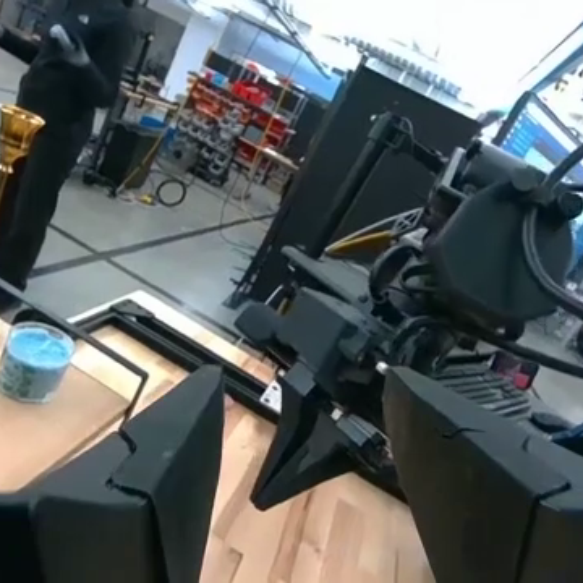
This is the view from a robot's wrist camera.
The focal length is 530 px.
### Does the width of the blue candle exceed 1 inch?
yes

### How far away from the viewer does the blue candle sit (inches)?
16.5 inches

